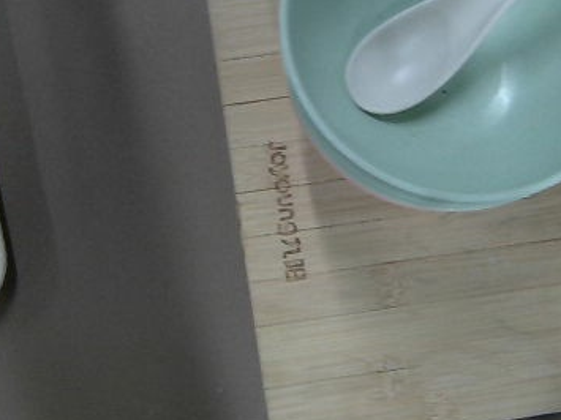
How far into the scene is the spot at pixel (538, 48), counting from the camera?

Roughly 30.3 cm.

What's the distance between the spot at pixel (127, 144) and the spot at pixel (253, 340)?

Roughly 11.9 cm.

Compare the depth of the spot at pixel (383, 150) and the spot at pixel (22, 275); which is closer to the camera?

The spot at pixel (383, 150).

